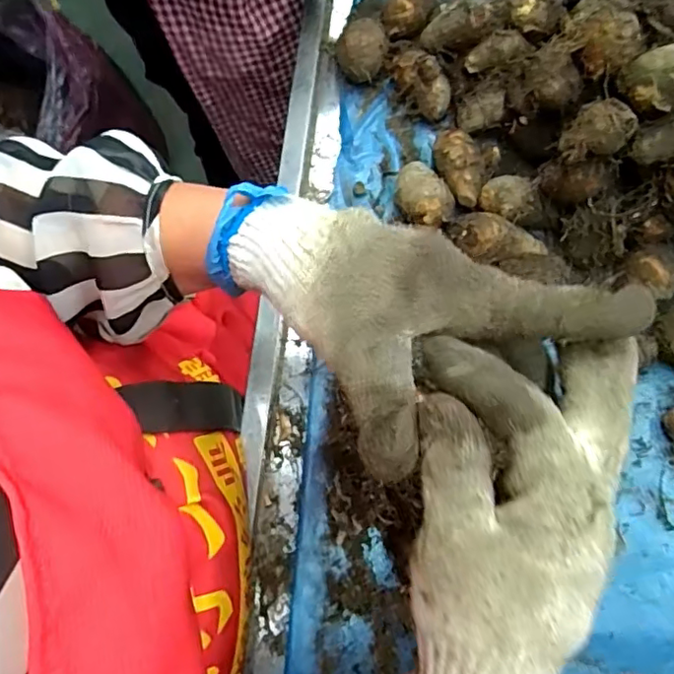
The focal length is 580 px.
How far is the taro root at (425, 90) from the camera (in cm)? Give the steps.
Edges: (400, 52), (444, 118)
True size: about 7.0 cm
Apparent size = sqrt((444 - 400)^2 + (118 - 52)^2) = 79 px
Depth = focal length * true size / apparent size = 580 * 7.0 / 79 = 51.4 cm
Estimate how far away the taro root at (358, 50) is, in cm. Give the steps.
Edges: (361, 17), (361, 84)
True size: about 6.1 cm
Apparent size = 84 - 17 = 67 px
Depth = focal length * true size / apparent size = 580 * 6.1 / 67 = 52.8 cm
